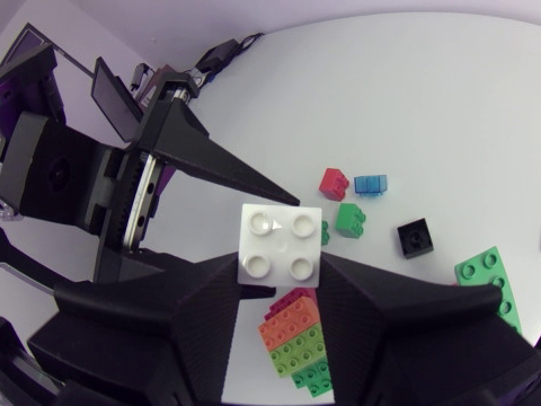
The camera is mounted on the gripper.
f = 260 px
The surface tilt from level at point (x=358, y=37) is 0 deg.
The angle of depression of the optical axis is 42 deg.
